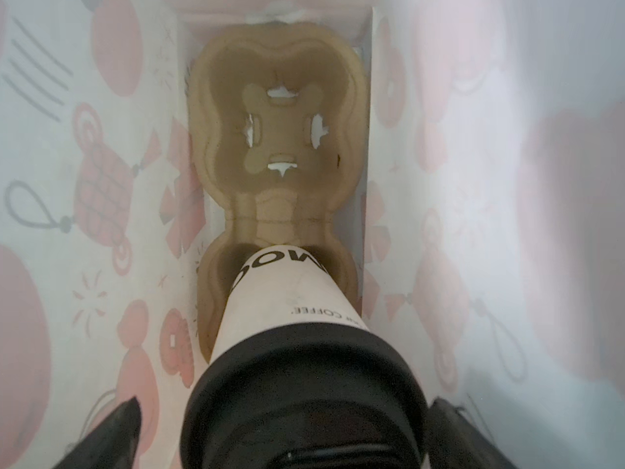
Prompt: How much distance separates the camera from the point at <5, 251> (inches)? Digits only.
Response: 3.2

Prompt: Find the distance between the point at <298, 253> and the camera. I need it in inches. Digits only.
Response: 7.3

Prompt: the depth at the point at <157, 390> (inches)? Digits only.
Response: 6.6

Prompt: Give the 3D distance separating the point at <157, 390> and the point at <212, 217>. I need it in inches. Digits only.
Response: 4.1

Prompt: Which is more close to camera, the point at <403, 443> or the point at <161, 366>?
Response: point at <403, 443>

Prompt: How much distance separates the camera from the point at <212, 217> (inches)? Digits only.
Response: 8.7

Prompt: What's the distance to the point at <265, 259> from the camera position (inches)? Digits only.
Response: 7.1

